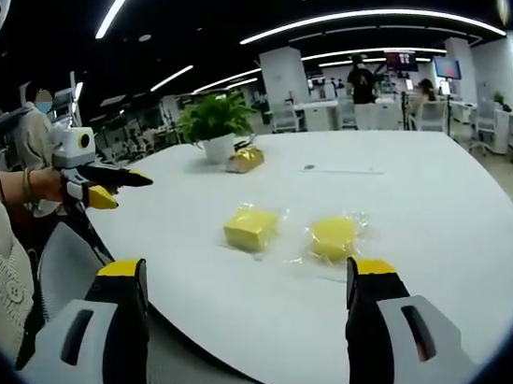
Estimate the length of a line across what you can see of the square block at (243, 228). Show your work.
True size ≈ 9.9 cm
Edge pixels: (224, 225), (275, 234)
Size in pixels = √((275 - 224)² + (234 - 225)²) = 52 px
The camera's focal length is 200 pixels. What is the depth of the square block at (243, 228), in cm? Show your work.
Depth = focal length × true size / size in pixels = 200 × 9.9 / 52 = 38.1 cm
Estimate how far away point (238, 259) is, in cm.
33.4
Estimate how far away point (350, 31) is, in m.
3.664
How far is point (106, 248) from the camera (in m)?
0.424
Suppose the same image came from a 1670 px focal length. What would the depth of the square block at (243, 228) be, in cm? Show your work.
Depth = focal length × true size / size in pixels = 1670 × 9.9 / 52 = 317.9 cm
